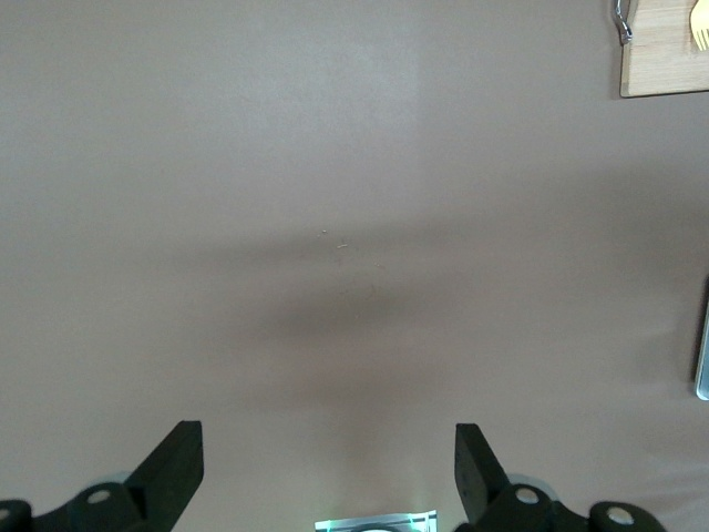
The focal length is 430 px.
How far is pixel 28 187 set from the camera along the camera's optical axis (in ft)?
1.685

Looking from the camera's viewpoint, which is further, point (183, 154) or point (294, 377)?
point (294, 377)

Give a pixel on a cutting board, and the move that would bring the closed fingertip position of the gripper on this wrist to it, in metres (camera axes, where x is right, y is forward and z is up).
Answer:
(663, 49), offset (0.373, 0.342, 0.325)

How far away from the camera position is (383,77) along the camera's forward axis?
501 millimetres

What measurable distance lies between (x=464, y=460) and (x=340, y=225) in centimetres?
43.1

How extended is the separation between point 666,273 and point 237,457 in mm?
673

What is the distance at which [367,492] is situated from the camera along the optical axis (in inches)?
26.56

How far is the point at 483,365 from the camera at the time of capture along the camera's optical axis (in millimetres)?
620

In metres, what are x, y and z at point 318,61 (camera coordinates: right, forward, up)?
(-0.046, 0.493, 0.241)

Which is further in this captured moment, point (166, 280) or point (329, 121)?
point (166, 280)

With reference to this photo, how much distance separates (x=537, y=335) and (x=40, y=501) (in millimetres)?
778

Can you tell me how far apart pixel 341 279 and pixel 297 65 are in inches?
10.41

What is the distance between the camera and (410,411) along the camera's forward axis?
635 mm

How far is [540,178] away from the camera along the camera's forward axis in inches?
21.55

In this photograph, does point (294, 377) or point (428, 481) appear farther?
point (428, 481)

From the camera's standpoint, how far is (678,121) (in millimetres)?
536

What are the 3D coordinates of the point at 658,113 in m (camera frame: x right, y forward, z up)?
(0.376, 0.532, 0.197)

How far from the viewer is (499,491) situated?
113 mm

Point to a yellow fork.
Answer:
(700, 31)
